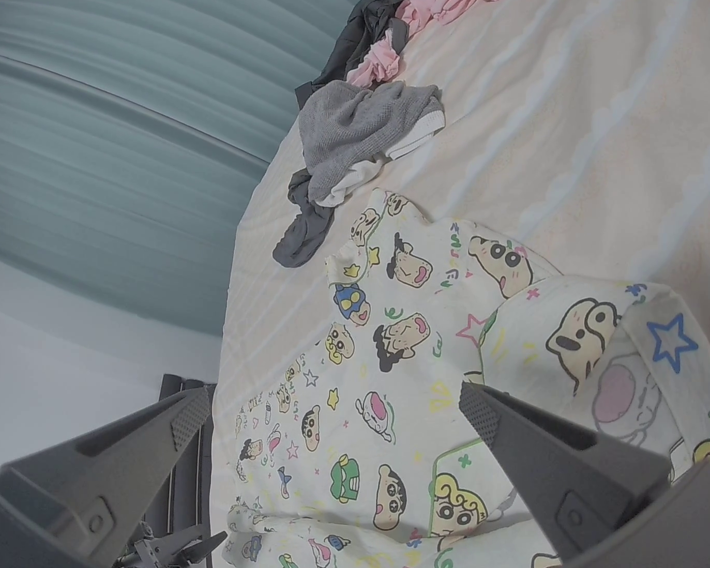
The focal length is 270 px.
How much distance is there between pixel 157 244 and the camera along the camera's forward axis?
1531 mm

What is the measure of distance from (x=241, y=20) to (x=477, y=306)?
1.555 metres

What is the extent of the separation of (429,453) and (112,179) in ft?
6.297

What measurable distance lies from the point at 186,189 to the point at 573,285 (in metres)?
1.765

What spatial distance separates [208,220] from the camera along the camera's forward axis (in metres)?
1.543

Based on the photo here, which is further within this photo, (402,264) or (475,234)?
(402,264)

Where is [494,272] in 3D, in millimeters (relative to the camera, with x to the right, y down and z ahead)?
(97, -7, 177)

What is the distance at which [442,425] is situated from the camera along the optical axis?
178mm

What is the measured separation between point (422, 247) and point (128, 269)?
2166mm

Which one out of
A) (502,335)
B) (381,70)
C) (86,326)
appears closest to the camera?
(502,335)

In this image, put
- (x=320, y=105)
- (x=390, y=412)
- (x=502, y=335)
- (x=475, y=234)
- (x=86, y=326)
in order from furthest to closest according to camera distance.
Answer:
(x=86, y=326), (x=320, y=105), (x=390, y=412), (x=475, y=234), (x=502, y=335)

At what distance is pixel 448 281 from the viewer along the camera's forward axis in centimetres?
21.4

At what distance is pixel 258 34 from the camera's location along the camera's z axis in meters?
0.915

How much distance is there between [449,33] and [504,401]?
47.2 centimetres

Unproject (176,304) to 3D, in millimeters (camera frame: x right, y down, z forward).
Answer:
(-1442, 191, 1897)

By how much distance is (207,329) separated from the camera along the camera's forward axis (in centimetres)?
217.4

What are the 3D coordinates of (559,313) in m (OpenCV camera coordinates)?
(0.108, 0.017, 0.123)

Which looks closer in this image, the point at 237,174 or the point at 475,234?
the point at 475,234

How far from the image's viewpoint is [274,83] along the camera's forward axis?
110.6 centimetres

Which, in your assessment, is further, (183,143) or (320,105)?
(183,143)

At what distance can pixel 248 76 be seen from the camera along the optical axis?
3.417 feet

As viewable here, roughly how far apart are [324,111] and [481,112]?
21.6 cm

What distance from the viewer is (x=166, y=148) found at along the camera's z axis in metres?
1.150
